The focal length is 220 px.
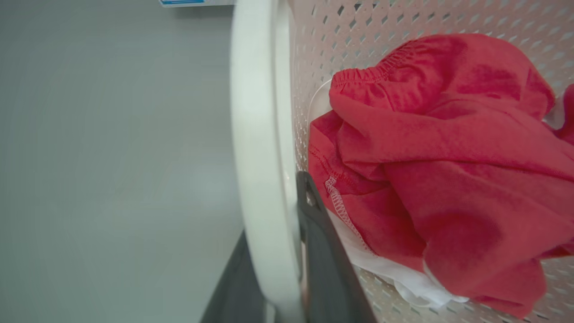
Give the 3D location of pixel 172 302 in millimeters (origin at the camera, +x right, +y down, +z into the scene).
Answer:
(-107, 121, 199)

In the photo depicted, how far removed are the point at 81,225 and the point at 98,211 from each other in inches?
0.84

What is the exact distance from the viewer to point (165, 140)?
209 mm

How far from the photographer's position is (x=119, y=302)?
0.19 meters

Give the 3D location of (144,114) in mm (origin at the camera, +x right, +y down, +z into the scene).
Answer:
(-140, -57, 209)

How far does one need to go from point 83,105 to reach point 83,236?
0.13 m

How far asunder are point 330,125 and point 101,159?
0.21m

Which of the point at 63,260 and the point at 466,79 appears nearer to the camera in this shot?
the point at 466,79

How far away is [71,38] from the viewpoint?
20.5 centimetres

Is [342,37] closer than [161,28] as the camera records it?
Yes

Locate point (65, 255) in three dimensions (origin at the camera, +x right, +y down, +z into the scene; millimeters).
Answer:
(-209, 77, 193)

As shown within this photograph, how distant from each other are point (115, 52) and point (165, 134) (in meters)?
0.10

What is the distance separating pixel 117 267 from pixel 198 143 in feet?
0.45

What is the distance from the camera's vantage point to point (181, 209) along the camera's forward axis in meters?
0.21

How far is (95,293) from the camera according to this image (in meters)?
0.19

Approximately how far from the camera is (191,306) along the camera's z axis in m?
0.20

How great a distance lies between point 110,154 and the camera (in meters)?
0.20

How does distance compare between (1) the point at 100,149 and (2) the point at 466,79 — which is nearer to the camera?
(2) the point at 466,79

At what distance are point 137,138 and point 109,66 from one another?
0.08m

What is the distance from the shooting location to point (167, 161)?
209 mm

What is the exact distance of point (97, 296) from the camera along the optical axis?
0.19 meters
